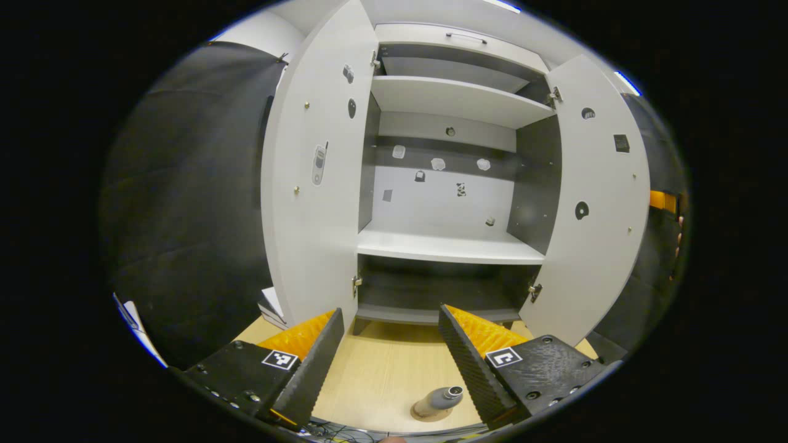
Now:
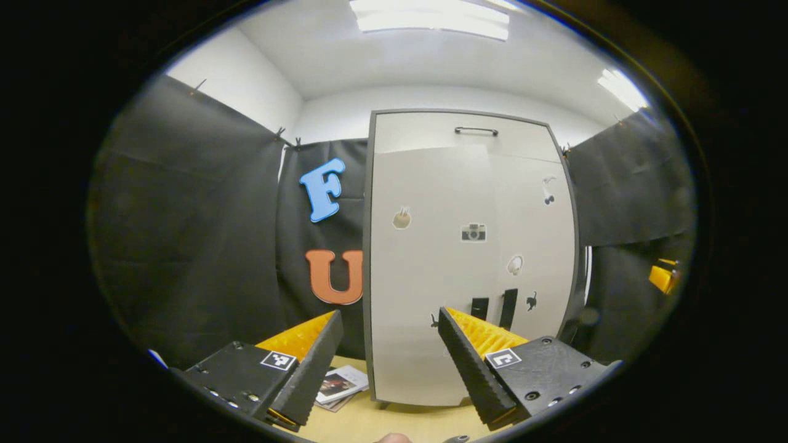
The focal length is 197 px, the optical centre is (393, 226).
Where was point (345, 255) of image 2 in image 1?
hidden
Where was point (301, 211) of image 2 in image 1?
hidden
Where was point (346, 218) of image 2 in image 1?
hidden
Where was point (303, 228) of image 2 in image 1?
hidden
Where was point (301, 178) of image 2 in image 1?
hidden
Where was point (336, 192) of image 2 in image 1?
hidden
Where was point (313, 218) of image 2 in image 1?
hidden
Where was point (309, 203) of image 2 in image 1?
hidden
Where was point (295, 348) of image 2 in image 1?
on the gripper
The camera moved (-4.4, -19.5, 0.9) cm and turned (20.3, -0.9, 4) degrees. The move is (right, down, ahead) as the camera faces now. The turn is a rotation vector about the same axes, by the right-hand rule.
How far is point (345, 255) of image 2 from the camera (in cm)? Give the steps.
Same point in image 1: hidden, so can't triangulate
Depth ≈ 91.5 cm
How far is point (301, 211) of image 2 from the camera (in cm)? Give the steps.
Same point in image 1: hidden, so can't triangulate
Depth ≈ 93.0 cm
